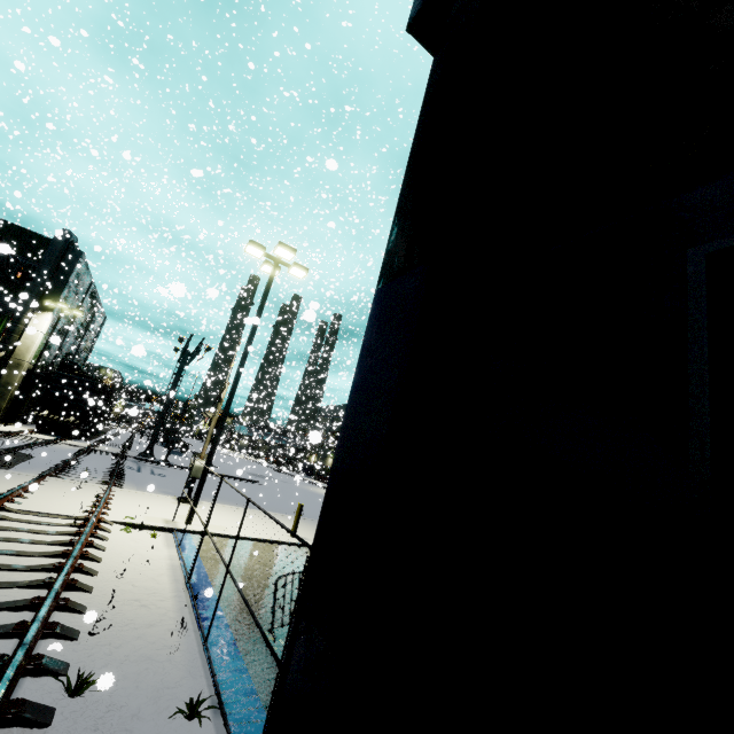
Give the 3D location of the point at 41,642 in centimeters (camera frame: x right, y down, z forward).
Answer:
(-393, 334, 444)

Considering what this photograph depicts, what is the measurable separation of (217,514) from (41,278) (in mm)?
27183

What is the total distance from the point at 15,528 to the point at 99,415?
37402mm

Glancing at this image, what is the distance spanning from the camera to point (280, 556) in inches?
430

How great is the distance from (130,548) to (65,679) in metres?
5.34

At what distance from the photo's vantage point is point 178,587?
7199mm

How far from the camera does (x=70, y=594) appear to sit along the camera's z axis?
18.9 feet

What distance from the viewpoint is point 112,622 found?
541cm

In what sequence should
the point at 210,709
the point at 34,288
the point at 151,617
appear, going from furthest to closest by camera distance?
1. the point at 34,288
2. the point at 151,617
3. the point at 210,709

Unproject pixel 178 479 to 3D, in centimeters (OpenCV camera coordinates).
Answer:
(-1182, 708, 2300)

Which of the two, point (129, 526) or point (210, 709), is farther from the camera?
point (129, 526)

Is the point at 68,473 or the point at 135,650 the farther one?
the point at 68,473

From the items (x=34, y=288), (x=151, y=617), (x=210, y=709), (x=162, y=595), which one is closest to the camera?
(x=210, y=709)

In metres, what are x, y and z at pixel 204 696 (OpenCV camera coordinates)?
(-1.93, 3.92, 4.37)

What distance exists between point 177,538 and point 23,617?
212 inches

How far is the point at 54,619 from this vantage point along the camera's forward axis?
4965 millimetres

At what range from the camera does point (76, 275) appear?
107ft

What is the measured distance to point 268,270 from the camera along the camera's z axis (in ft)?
49.3

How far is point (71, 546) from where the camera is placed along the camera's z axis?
25.1 ft

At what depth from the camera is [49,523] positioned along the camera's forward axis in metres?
8.73

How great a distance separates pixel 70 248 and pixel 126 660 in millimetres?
36485

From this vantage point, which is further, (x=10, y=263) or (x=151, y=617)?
(x=10, y=263)

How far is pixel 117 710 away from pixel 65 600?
7.49ft
